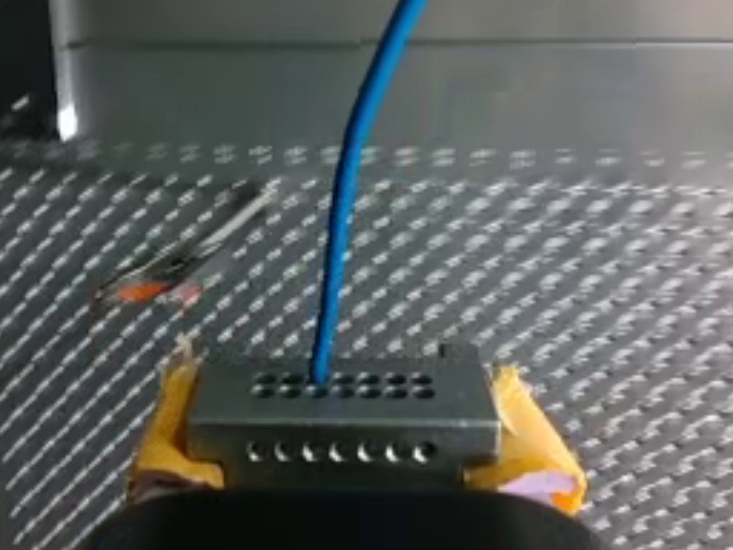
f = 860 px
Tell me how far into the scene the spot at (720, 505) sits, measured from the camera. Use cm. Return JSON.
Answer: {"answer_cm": 48.4}
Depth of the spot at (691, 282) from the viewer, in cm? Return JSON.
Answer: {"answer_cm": 44.9}
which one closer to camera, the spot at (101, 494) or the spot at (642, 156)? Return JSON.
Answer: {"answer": "spot at (642, 156)"}
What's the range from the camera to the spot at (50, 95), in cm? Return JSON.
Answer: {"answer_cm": 46.6}
